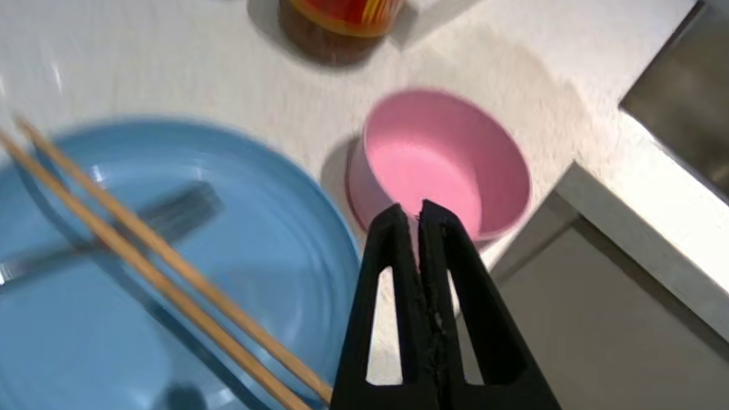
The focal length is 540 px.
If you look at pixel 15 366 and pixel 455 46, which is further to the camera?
pixel 455 46

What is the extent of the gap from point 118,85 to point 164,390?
210mm

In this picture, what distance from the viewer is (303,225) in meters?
0.33

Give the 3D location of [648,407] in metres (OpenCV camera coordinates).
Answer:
(0.331, 0.236, 0.601)

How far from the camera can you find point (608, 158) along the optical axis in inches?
18.98

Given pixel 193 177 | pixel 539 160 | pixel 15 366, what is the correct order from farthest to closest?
pixel 539 160, pixel 193 177, pixel 15 366

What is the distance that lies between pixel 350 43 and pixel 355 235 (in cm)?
14.9

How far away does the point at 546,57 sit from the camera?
542 mm

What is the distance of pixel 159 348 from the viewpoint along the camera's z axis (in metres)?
0.27

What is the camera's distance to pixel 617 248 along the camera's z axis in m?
0.50

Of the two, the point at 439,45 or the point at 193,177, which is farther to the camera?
the point at 439,45

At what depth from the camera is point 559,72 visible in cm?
53.4

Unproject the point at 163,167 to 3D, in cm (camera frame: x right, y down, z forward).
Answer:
(-11.9, -2.2, 32.0)

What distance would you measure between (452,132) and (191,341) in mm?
221

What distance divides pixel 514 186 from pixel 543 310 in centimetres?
30.7

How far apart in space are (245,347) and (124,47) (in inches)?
9.27

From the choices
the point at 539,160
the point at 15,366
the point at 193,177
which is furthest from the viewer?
the point at 539,160

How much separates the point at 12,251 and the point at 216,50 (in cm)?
20.7

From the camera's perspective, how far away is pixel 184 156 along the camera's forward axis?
1.072 feet

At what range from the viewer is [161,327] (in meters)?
0.27

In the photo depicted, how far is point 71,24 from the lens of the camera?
376 millimetres

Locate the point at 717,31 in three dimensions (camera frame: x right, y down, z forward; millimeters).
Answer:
(495, -243, 759)
